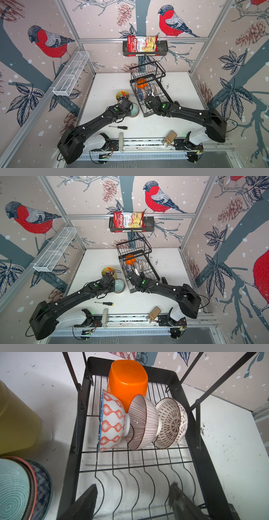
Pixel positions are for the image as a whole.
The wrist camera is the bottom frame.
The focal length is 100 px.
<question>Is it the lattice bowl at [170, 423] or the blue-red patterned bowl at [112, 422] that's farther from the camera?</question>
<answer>the lattice bowl</answer>
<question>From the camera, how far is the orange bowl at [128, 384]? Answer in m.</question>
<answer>0.210 m</answer>
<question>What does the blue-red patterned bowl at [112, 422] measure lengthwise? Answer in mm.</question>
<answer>89 mm</answer>
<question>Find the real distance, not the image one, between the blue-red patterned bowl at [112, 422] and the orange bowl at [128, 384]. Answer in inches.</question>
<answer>4.2 in</answer>
